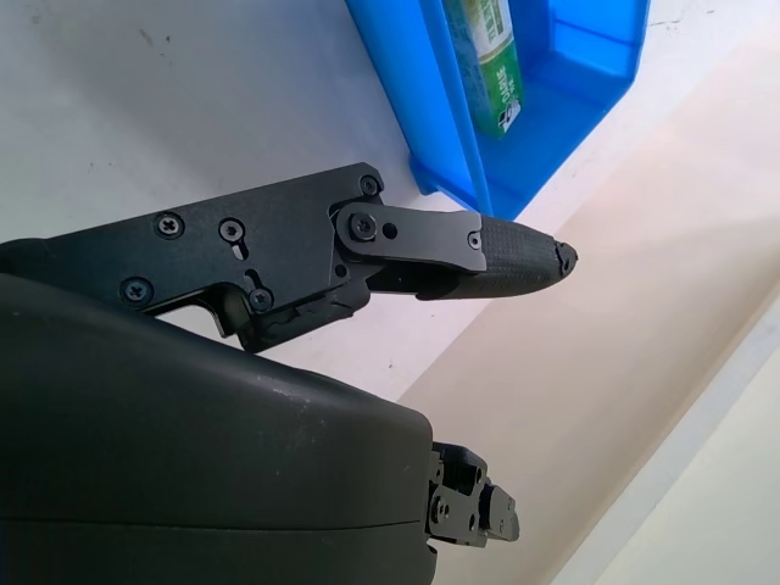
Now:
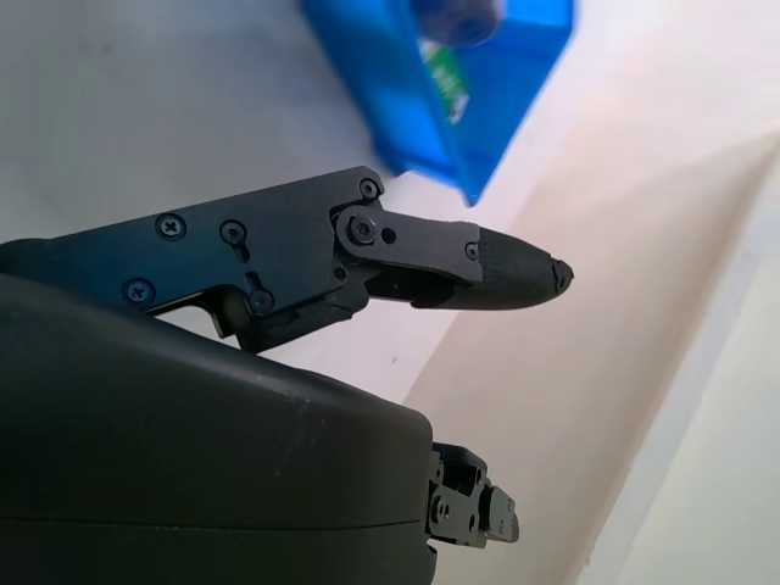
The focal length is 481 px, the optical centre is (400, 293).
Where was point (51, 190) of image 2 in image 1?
[111, 166]
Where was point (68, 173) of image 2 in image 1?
[130, 152]
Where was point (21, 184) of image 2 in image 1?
[84, 157]
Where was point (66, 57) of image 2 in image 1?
[148, 40]
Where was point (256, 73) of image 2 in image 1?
[332, 76]
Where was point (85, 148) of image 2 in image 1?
[151, 129]
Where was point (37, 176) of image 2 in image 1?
[100, 150]
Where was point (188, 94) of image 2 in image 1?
[260, 89]
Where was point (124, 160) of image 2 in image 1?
[186, 145]
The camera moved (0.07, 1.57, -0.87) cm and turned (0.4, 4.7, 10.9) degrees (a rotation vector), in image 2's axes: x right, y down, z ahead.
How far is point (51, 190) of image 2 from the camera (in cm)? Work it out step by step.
Same point in image 1: (111, 166)
Lens distortion: small
With the camera's turn undone = (111, 166) rotated by (-0.4, -4.7, -10.9) degrees = (35, 226)
Disparity in y = 226 - 190 = 36 px
Pixels from centre = 226 - 293 = -67 px
Depth = (focal length * move down - pixels from centre * move ahead) / disparity = (481 * 1.57 - (-67) * (-0.87)) / 36 = (755.17 - 58.29) / 36 = 696.88 / 36 = 19.4 cm
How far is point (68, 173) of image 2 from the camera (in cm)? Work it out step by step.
Same point in image 1: (130, 152)
Lens distortion: small
With the camera's turn undone = (130, 152) rotated by (-0.4, -4.7, -10.9) degrees = (53, 208)
Disparity in y = 208 - 173 = 35 px
Pixels from centre = 208 - 293 = -85 px
Depth = (focal length * move down - pixels from centre * move ahead) / disparity = (481 * 1.57 - (-85) * (-0.87)) / 35 = (755.17 - 73.95) / 35 = 681.22 / 35 = 19.5 cm
